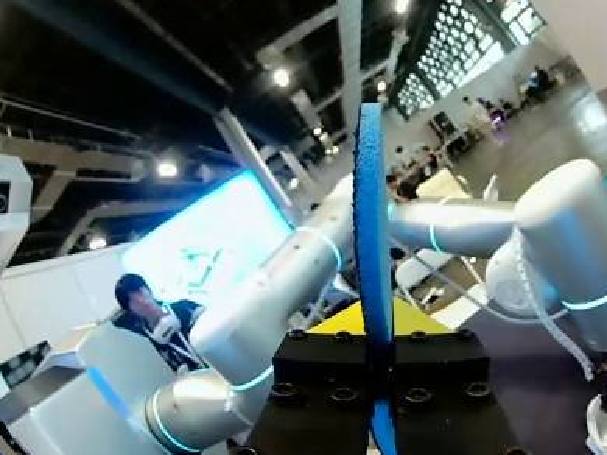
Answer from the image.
The point at (123, 11) closer than the point at (176, 67)? Answer: Yes
Distance of the point at (106, 264) from the lens? Answer: That's 9.9 feet.
Checking: how far is the point at (231, 204) from my camera right now? Answer: About 6.5 feet from the camera.
